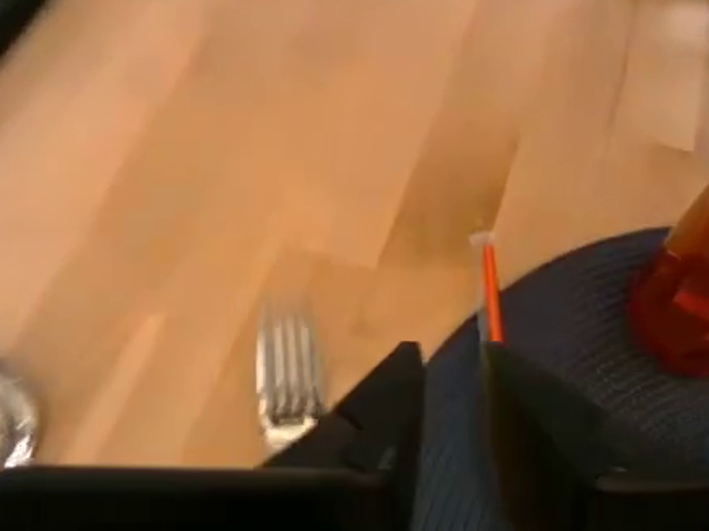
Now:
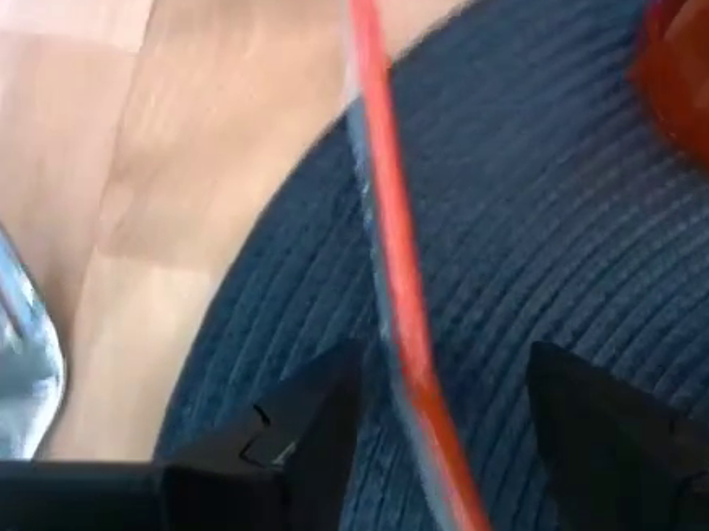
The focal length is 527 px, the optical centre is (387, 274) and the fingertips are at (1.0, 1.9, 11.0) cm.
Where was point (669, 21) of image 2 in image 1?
[641, 287]
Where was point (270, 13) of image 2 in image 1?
[440, 260]
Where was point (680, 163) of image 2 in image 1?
[647, 360]
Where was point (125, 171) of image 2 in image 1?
[361, 329]
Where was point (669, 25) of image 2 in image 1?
[641, 288]
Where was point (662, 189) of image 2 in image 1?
[638, 372]
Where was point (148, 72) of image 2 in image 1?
[378, 280]
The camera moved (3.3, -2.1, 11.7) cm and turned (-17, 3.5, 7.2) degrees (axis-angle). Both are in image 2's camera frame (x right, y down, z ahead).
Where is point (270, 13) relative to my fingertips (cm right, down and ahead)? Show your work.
Match in image 1: (440, 260)
Lens distortion: small
With the camera's turn undone = (440, 260) rotated by (17, -3.5, -7.2) degrees = (397, 93)
Disparity in x = 397 - 270 = 127 px
Pixels from centre = 397 - 387 = 10 px
Depth = (focal length · move right - pixels from centre · move ahead) / disparity = (527 · 3.3 - 10 · 11.7) / 127 = (1739.1 - 117) / 127 = 1622.1 / 127 = 12.8 cm
Right of the camera = (x - centre x) · depth / focal length = (270 - 387) · 12.8 / 527 = -2.8 cm
Down from the camera = (y - centre y) · depth / focal length = (13 - 274) · 12.8 / 527 = -6.3 cm
From the fingertips = (right, down, depth) - fingertips = (-2.8, -6.3, 12.8) - (1.0, 1.9, 11.0) = (-3.8, -8.2, 1.8) cm
Between the fingers? no
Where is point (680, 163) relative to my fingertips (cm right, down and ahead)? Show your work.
Match in image 1: (647, 360)
Lens distortion: small
With the camera's turn undone = (647, 360) rotated by (17, -3.5, -7.2) degrees = (608, 172)
Disparity in x = 608 - 680 = -72 px
Pixels from centre = 608 - 387 = 221 px
Depth = (focal length · move right - pixels from centre · move ahead) / disparity = (527 · 3.3 - 221 · 11.7) / (-72) = (1739.1 - 2585.7) / (-72) = -846.6 / (-72) = 11.8 cm
Right of the camera = (x - centre x) · depth / focal length = (680 - 387) · 11.8 / 527 = 6.6 cm
Down from the camera = (y - centre y) · depth / focal length = (163 - 274) · 11.8 / 527 = -2.5 cm
From the fingertips = (right, down, depth) - fingertips = (6.6, -2.5, 11.8) - (1.0, 1.9, 11.0) = (5.6, -4.4, 0.8) cm
Between the fingers? no
